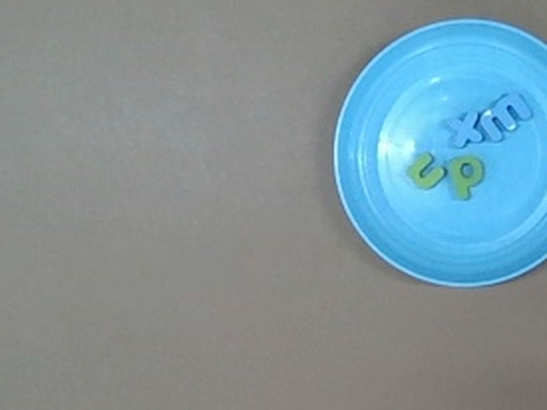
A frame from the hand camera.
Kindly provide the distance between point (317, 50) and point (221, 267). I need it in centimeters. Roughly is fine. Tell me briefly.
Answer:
Somewhere around 19 centimeters.
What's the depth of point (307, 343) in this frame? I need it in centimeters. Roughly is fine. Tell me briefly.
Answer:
About 63 centimeters from the camera.
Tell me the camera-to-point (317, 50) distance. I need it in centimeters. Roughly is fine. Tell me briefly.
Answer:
It's 62 centimeters away.
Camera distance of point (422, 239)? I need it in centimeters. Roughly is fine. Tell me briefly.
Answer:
That's 60 centimeters.
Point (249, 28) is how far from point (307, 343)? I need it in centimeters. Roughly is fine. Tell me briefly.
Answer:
Roughly 25 centimeters in a straight line.
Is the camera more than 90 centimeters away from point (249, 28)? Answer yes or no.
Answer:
no
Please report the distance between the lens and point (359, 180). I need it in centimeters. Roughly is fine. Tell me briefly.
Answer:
Point (359, 180) sits about 60 centimeters away.
